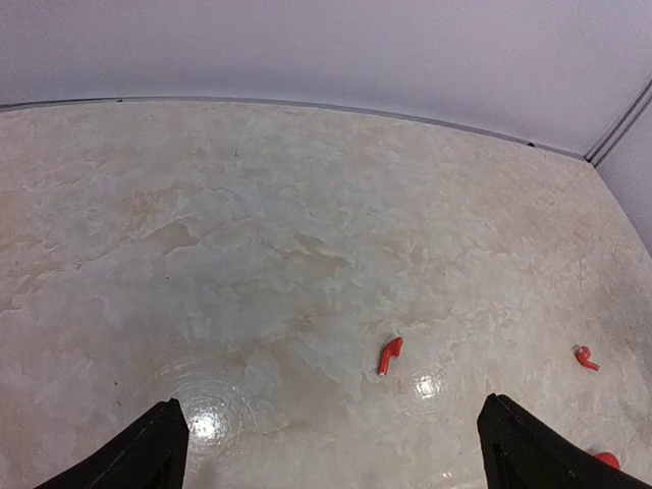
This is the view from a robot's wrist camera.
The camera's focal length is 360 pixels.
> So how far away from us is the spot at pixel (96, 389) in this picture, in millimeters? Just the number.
185
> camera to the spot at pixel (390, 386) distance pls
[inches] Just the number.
9.5
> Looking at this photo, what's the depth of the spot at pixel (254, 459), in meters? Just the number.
0.190
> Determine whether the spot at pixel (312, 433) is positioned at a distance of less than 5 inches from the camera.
nope
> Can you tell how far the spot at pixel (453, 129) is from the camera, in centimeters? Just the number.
48.6
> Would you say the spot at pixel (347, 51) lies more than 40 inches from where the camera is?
nope
